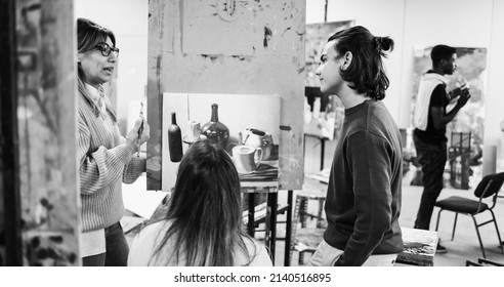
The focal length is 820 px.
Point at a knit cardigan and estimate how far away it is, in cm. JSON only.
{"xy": [102, 166], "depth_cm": 319.6}
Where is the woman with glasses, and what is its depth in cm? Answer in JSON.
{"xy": [103, 150], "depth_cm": 324.0}
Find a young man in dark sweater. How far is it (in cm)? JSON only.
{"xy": [362, 155], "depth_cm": 298.0}
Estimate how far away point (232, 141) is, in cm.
365.9
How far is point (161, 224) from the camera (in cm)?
281.2
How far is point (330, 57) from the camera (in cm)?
320.3
